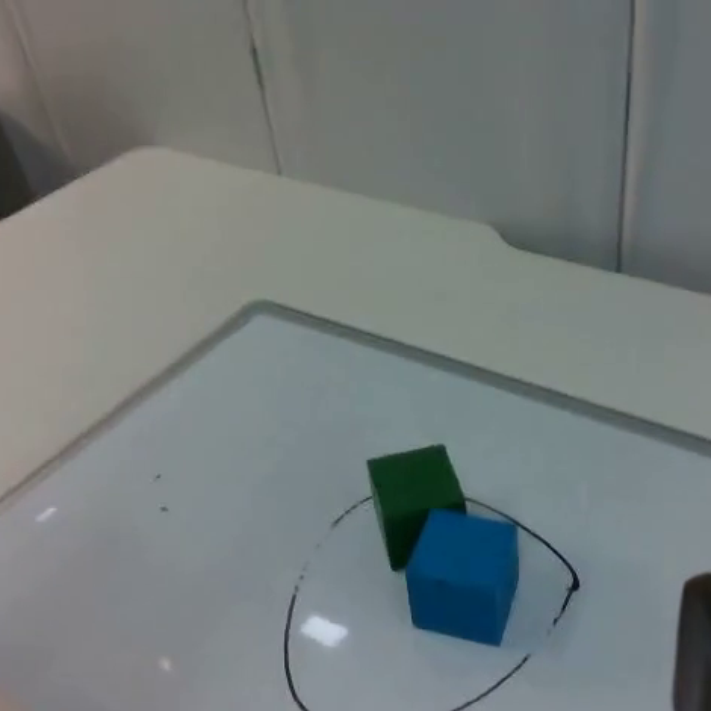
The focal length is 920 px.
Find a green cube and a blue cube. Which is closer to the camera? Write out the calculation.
Green cube: pixel (413, 483), depth ≈ 53.1 cm
Blue cube: pixel (463, 568), depth ≈ 48.0 cm
Compare the depths: 48.0 < 53.1
Closer: blue cube
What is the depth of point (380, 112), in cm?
87.1
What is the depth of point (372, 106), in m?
0.87
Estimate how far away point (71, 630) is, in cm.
54.9
